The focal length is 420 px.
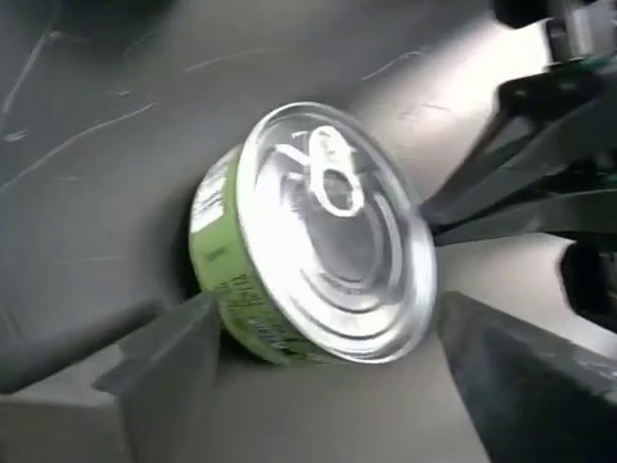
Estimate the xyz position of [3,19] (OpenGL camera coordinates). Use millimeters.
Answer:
(-88, 61, -116)

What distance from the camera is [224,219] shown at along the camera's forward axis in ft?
0.38

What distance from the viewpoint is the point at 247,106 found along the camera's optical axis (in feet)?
0.55

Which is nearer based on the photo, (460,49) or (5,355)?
(5,355)

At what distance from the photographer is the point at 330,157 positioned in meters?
0.15

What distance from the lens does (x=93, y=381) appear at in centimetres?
5.9

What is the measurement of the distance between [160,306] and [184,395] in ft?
0.17

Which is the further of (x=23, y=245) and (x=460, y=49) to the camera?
(x=460, y=49)

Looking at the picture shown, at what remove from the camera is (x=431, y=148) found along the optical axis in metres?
0.25

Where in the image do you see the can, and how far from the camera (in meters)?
(315, 238), 0.130 meters

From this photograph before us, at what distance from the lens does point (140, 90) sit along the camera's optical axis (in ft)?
0.46

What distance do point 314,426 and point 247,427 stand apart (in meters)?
0.03

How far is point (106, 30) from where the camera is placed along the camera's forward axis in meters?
0.14

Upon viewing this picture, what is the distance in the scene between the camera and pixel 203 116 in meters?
0.15

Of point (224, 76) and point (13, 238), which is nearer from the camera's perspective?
point (13, 238)

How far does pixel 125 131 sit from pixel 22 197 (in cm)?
3.7

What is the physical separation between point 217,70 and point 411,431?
0.17 metres

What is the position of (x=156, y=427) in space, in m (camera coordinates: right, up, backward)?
(-0.025, -0.032, -0.067)
